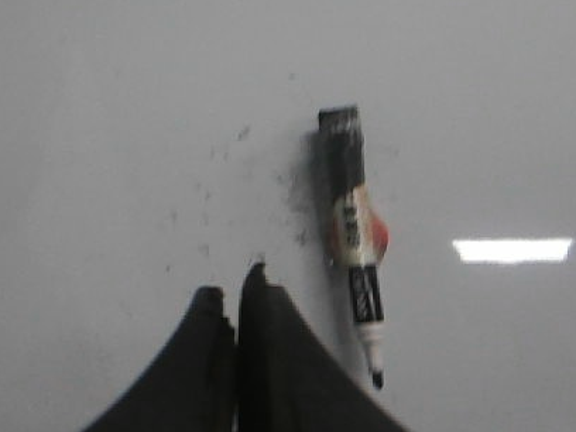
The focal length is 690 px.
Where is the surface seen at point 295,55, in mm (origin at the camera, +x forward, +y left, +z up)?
(384, -4, 90)

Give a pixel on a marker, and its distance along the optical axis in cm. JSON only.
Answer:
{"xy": [355, 240], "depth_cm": 33.2}

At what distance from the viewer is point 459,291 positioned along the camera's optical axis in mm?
364

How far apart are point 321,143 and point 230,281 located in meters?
0.089

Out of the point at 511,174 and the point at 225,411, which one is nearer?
the point at 225,411

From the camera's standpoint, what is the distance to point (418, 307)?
1.194ft

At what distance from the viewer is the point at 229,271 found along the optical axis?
370 mm

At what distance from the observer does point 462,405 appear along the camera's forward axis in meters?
0.357

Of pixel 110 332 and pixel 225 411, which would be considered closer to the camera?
pixel 225 411

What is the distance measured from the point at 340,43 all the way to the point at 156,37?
0.105 metres

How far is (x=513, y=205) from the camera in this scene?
0.369m

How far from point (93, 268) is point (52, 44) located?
132 millimetres

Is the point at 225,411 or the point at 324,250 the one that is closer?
the point at 225,411

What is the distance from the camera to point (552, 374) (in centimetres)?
35.7

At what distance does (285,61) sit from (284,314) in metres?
0.289

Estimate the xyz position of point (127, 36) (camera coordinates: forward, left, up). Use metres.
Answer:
(0.388, 0.092, 0.103)

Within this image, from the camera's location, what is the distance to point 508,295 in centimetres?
36.3

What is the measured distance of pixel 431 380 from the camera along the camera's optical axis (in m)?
0.359
